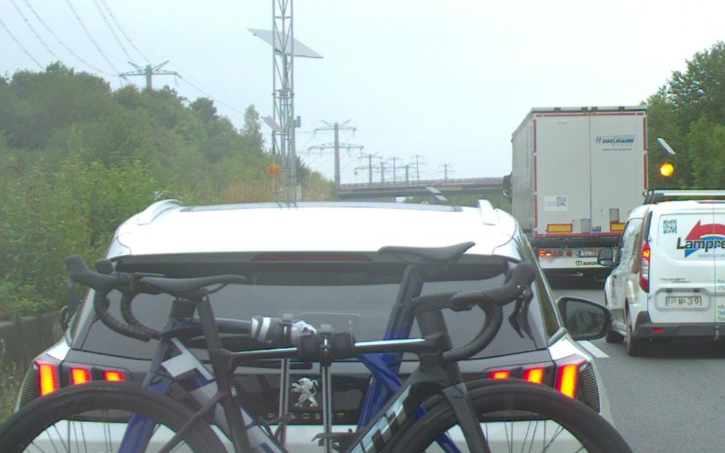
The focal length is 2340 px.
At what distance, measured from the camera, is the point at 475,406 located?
5683mm

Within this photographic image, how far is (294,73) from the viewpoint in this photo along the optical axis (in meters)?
64.9

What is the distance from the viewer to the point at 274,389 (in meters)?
6.00

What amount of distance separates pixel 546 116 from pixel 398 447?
46.6 m

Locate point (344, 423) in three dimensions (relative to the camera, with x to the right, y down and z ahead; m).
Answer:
(-0.05, 0.49, 5.91)

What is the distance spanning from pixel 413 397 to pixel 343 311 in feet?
0.92

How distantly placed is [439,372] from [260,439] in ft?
1.56

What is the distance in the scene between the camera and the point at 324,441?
6122mm

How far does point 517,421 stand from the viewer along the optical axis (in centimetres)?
562

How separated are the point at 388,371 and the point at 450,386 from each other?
6.9 inches

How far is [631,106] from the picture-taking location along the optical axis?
5153 cm

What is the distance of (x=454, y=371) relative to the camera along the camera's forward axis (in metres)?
5.57

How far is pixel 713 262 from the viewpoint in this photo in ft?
83.2

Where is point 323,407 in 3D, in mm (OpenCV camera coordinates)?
(-101, 470, 6114)

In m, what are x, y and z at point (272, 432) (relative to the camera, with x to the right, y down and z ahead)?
(-0.23, 0.53, 6.08)

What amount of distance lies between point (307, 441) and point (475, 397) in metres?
0.46

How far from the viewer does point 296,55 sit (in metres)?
65.1
